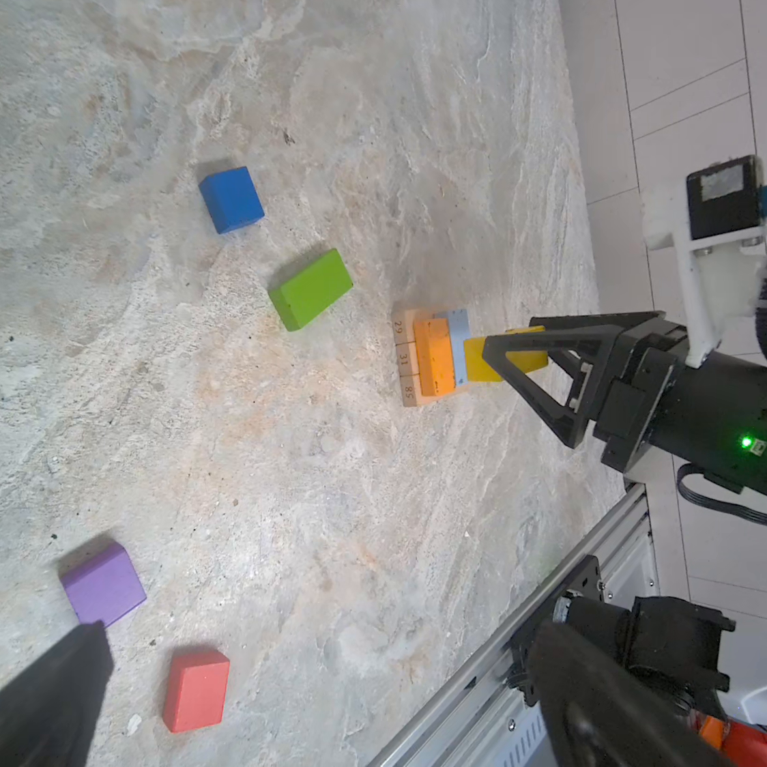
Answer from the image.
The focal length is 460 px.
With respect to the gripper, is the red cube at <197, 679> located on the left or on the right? Left
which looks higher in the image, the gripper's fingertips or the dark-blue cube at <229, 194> The dark-blue cube at <229, 194>
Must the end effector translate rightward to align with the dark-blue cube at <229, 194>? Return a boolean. False
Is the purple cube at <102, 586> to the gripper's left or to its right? Left
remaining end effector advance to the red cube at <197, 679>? 9.6 cm
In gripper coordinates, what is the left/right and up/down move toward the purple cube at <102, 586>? 10.5 cm left and 9.3 cm down
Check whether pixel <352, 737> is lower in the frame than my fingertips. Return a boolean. True
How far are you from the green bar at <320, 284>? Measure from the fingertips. 25.3 cm
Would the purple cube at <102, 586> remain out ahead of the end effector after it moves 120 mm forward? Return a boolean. False
